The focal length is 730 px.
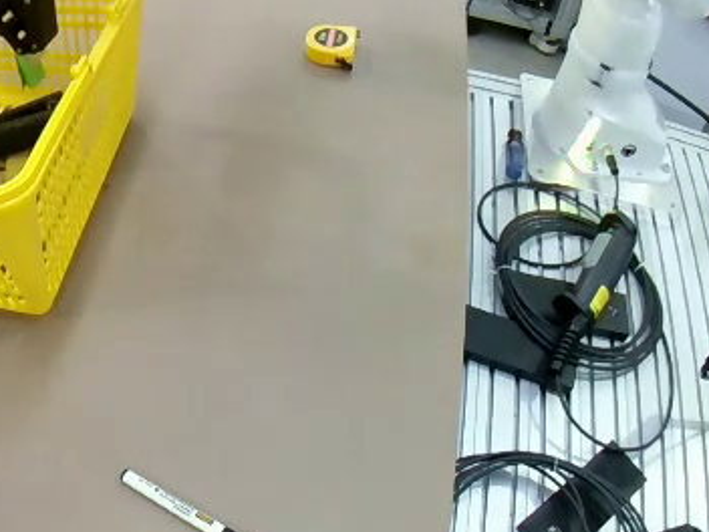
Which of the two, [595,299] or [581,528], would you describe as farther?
[595,299]

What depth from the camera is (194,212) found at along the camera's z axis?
668mm

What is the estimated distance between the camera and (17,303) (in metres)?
0.549

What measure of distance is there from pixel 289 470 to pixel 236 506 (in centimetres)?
4.9

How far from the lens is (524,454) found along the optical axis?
69.4 centimetres

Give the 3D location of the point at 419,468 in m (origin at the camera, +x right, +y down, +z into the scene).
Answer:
(0.053, 0.153, 0.544)

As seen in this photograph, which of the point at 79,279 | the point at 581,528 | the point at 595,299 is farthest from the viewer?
the point at 595,299

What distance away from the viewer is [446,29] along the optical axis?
92.2cm

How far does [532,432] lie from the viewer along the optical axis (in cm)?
74.4

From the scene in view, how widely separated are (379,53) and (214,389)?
1.607 ft

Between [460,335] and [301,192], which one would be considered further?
[301,192]

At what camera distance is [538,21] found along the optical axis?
2438mm

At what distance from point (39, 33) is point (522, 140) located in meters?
0.679

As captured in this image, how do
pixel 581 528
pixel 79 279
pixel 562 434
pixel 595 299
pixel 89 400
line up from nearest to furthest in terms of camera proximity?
pixel 89 400
pixel 79 279
pixel 581 528
pixel 562 434
pixel 595 299

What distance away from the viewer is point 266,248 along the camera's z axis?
2.143 feet

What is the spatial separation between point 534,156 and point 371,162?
1.139 feet

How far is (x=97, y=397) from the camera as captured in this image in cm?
54.0

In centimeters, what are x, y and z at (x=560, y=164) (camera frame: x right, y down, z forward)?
(28.6, -14.3, 98.0)

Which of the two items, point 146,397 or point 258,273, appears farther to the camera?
point 258,273

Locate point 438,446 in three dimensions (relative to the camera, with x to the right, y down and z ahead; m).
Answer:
(0.068, 0.139, 0.557)

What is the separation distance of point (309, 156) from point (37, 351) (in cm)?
33.2

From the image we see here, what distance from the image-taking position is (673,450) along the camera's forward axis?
29.73 inches

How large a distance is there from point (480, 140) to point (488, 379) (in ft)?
1.269
